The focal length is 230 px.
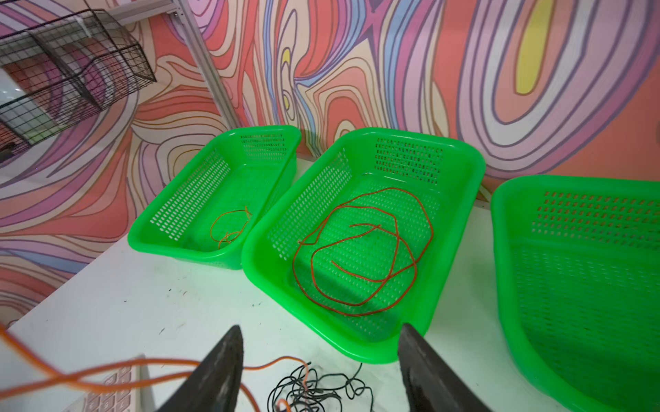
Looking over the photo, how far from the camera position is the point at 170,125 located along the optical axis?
26.37 inches

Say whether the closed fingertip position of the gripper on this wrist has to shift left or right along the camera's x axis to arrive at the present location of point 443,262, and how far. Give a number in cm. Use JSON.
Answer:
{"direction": "right", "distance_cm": 14.9}

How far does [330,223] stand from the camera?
475mm

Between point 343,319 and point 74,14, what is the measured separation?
74.5 centimetres

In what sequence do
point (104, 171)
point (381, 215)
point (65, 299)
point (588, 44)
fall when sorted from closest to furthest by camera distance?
point (588, 44)
point (381, 215)
point (65, 299)
point (104, 171)

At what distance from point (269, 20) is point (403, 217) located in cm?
48.5

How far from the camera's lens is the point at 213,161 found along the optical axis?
0.619 meters

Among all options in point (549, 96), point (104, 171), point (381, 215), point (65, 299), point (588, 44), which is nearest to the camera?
point (588, 44)

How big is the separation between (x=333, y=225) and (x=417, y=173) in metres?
0.203

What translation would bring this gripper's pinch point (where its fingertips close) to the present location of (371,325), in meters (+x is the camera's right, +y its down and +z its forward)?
(0.076, 0.112, 0.237)

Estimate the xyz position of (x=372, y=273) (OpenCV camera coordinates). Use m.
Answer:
(0.088, 0.105, 0.384)

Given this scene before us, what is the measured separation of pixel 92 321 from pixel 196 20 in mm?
708

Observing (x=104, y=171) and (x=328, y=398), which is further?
(x=104, y=171)

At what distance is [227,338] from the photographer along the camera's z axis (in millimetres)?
81

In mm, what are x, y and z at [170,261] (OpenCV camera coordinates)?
(-321, 114, 500)

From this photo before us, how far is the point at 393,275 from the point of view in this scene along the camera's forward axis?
371 millimetres

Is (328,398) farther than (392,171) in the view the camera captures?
No

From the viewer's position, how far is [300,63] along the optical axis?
0.524m

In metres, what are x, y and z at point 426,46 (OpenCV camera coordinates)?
(0.174, -0.238, 0.370)

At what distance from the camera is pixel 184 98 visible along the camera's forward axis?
678mm

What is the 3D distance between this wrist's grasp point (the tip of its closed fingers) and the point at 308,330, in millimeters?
283

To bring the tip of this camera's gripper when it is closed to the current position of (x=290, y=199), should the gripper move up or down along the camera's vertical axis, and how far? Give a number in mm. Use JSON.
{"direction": "up", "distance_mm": 61}

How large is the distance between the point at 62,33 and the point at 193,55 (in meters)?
0.269

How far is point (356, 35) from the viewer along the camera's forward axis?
16.58 inches

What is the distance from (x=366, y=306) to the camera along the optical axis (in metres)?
0.351

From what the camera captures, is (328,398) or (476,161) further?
(476,161)

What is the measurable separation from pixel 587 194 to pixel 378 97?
1.129ft
